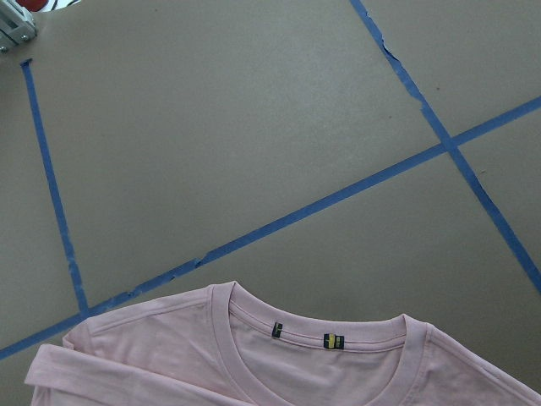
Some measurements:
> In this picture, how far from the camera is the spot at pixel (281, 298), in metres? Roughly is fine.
Approx. 0.36 m
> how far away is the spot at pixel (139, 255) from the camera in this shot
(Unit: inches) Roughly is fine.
Approx. 16 in
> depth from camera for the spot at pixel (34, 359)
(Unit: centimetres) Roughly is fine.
Approx. 38 cm
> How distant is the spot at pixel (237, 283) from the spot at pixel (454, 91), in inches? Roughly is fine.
Approx. 11 in
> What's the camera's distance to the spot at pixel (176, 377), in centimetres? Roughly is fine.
Approx. 35 cm
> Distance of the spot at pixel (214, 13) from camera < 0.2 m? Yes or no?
No
